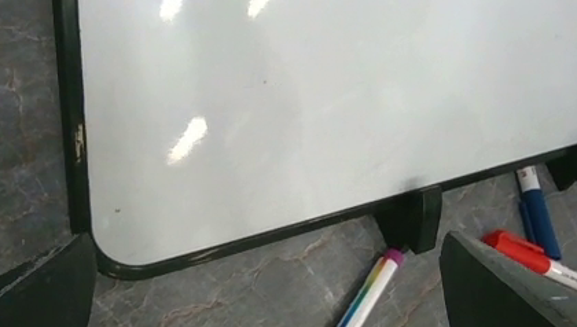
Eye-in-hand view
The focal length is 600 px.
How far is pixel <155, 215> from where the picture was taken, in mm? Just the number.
199
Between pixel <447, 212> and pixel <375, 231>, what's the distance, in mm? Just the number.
52
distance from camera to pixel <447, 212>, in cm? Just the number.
32.0
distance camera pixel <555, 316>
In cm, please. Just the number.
9.7
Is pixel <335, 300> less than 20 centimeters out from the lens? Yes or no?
No.
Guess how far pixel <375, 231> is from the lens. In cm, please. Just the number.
29.0
